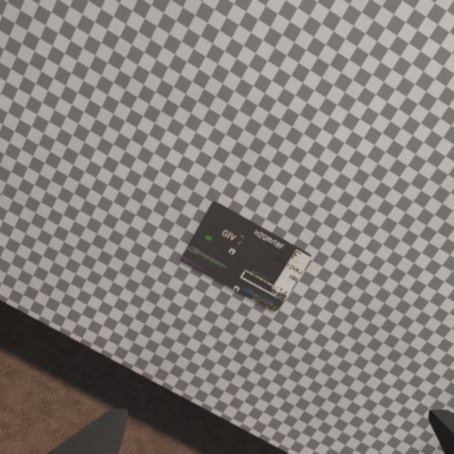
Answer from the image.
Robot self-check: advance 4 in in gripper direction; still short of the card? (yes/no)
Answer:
Yes
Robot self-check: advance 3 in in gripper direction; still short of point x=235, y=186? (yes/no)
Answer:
Yes
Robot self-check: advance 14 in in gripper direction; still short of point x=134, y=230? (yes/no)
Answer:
No
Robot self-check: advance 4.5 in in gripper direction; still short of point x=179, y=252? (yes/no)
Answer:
Yes
